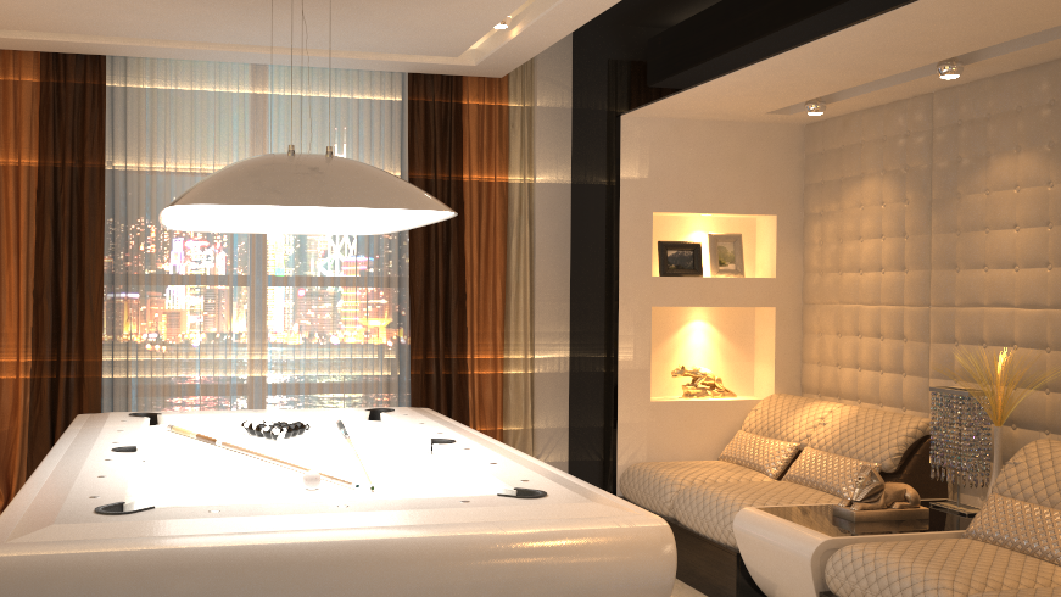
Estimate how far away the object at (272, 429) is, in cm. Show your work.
Opposite edges: (245, 429), (309, 427)
Real span ≈ 26.2 cm
Apparent span = √((309 − 245)² + (429 − 427)²) = 64 px
Focal length ≈ 1080 px
Distance = focal length × real span / apparent span = 1080 × 26.2 / 64 = 442.1 cm
